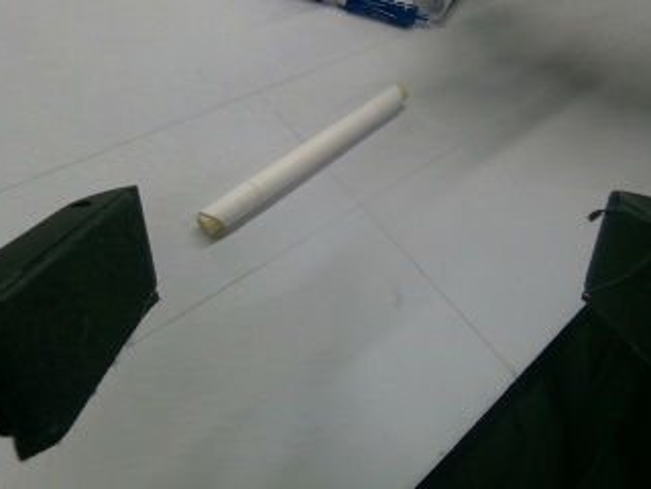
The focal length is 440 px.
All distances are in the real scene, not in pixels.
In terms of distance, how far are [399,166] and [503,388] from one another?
0.12m

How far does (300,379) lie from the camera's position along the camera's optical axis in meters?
0.18

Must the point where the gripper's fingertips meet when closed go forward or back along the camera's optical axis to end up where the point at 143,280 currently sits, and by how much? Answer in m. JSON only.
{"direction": "back", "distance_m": 0.021}

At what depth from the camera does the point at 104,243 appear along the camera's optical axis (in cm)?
7.5

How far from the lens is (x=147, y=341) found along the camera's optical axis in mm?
174

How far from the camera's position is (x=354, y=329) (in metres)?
0.19

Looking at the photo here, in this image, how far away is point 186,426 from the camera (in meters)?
0.16

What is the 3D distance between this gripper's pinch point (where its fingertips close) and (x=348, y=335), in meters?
0.09

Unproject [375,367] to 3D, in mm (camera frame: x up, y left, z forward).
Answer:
(-51, -21, 183)

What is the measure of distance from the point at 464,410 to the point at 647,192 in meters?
0.20

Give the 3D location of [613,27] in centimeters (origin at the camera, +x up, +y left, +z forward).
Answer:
(18.2, -24.1, 35.9)

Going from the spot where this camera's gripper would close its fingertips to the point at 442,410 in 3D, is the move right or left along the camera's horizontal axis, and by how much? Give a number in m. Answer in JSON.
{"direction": "right", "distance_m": 0.040}

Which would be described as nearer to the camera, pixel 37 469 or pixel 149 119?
pixel 37 469

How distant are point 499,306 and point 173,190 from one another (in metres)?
0.16

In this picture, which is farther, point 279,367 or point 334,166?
point 334,166

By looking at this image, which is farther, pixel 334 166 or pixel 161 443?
pixel 334 166

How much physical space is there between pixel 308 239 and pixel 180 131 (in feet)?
0.29

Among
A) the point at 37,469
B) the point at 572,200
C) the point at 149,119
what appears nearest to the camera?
the point at 37,469

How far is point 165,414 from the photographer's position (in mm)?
162

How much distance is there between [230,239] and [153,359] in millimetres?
61

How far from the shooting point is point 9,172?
20.2cm

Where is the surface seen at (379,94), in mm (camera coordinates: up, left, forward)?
(86, -31, 253)

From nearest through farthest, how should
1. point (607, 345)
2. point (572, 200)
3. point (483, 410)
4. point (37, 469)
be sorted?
point (37, 469), point (483, 410), point (607, 345), point (572, 200)

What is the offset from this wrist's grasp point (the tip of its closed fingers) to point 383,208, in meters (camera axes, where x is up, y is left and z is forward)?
(0.014, -0.021, 0.118)

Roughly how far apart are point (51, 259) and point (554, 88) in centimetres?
33.0

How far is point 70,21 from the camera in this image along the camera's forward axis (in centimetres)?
25.6

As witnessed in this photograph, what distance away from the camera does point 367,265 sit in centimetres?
20.7
